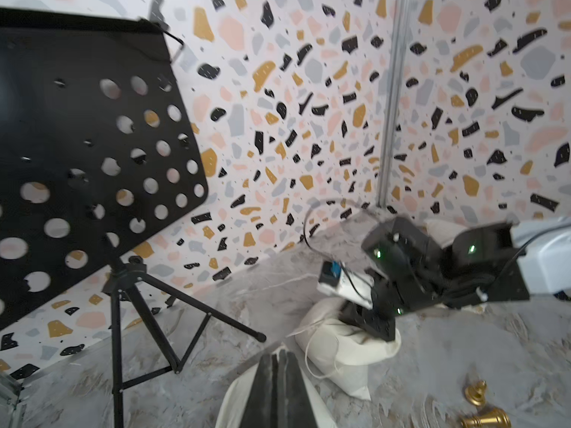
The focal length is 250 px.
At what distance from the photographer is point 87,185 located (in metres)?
0.31

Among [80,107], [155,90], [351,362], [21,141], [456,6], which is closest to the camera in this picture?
[21,141]

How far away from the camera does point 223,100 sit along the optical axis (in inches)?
22.80

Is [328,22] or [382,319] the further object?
[328,22]

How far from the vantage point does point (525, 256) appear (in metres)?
0.26

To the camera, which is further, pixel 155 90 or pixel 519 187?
pixel 519 187

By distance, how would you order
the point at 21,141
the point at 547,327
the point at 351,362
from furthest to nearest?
the point at 547,327, the point at 351,362, the point at 21,141

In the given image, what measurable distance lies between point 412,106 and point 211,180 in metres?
0.65

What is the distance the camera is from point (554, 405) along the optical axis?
42.9 centimetres

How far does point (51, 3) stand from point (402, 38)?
0.80 metres

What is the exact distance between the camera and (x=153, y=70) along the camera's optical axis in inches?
14.84

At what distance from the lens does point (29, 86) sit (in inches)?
10.40

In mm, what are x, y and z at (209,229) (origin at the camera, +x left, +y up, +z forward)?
(207, -43, 681)

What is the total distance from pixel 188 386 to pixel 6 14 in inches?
22.69

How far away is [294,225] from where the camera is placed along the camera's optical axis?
0.84 metres

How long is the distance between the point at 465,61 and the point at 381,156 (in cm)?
33.8

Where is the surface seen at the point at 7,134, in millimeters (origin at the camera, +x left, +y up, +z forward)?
(282, 76, 251)

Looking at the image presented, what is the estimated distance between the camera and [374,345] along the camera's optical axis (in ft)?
1.37

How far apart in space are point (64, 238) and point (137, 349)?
15.60 inches

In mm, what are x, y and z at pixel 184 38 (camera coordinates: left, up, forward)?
(197, 319, 497)

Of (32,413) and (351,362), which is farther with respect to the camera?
(32,413)

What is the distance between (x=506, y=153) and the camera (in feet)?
2.12

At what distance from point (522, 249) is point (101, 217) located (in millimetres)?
492
